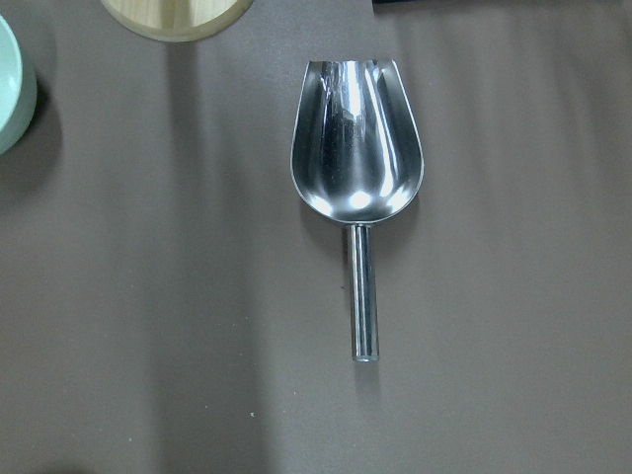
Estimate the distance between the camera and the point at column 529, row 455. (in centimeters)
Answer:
35.0
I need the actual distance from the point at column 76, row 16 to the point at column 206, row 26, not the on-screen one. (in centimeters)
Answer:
11.4
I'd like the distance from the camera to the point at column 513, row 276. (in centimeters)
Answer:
36.3
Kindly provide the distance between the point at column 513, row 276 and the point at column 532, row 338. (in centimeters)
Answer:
5.1
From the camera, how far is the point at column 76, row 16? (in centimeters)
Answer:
38.6
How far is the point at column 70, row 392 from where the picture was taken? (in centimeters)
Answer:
35.8
